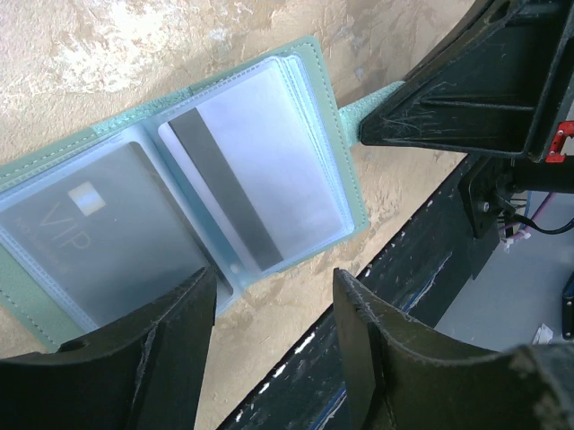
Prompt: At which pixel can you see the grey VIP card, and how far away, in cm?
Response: 91,233, 13.2 cm

